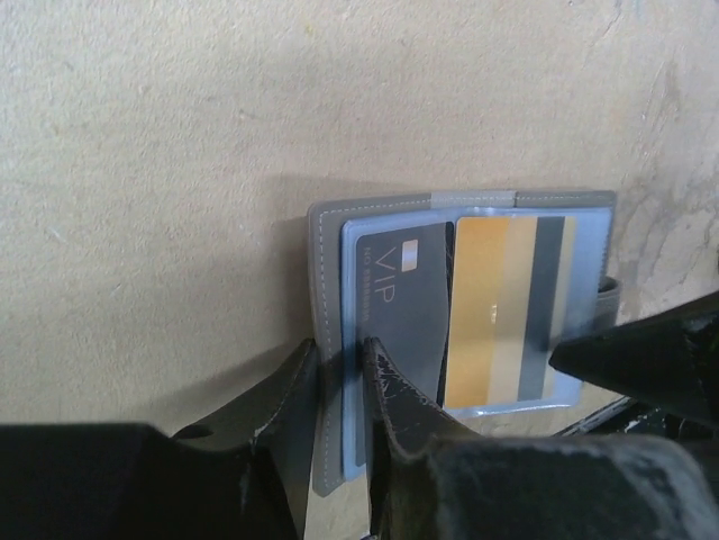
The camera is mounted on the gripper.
**Question:** Which is the closer of the two, the surface at 196,434 or the surface at 262,322?
**Answer:** The surface at 196,434.

**Question:** depth from camera for the surface at 53,27
No need to be exact.
**Answer:** It's roughly 10 centimetres from the lens.

**Question:** Work out how far the surface at 493,368 is from the camera's viewpoint. No need to be exact.
**Answer:** The camera is 19 centimetres from the surface at 493,368.

**Question:** Give me the depth of the surface at 179,45. No need to be exact.
**Answer:** Maybe 12 centimetres.

